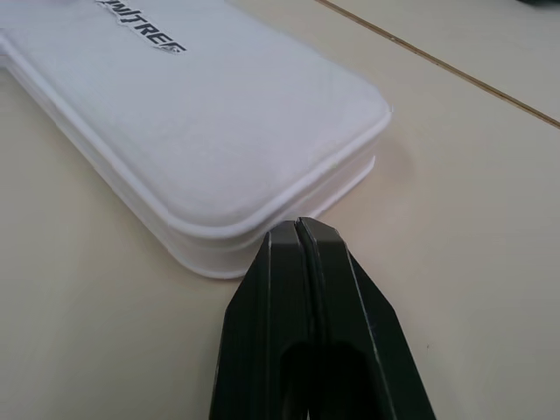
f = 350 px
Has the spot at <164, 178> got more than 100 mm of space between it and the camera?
no

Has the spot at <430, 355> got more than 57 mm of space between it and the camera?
yes

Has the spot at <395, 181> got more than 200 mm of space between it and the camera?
no

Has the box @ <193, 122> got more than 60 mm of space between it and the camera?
yes

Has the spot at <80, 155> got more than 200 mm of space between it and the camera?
no

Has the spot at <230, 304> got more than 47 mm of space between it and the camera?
yes

